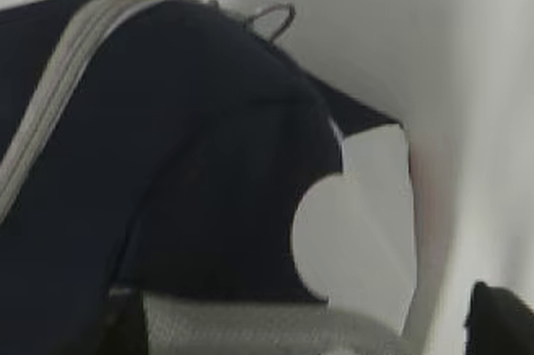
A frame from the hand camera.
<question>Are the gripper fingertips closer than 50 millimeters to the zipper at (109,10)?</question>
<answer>no</answer>
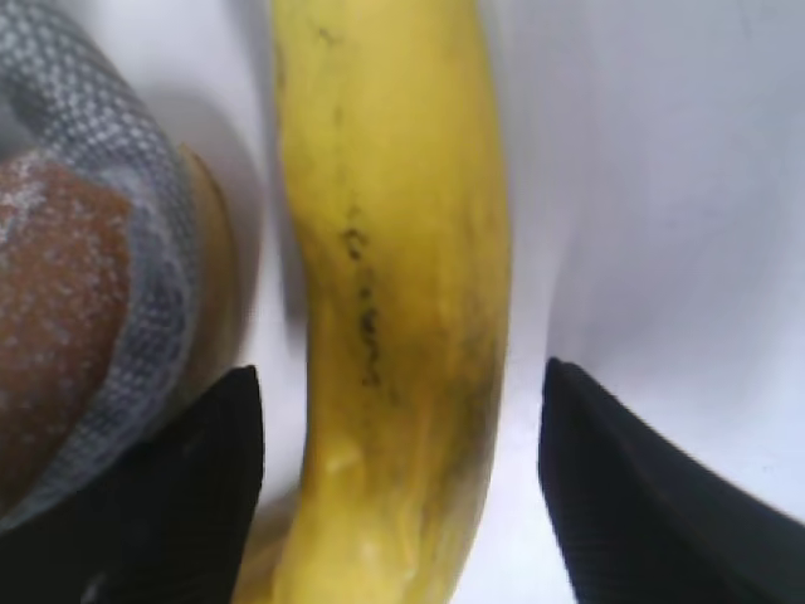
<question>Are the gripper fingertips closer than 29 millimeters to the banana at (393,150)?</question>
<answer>no</answer>
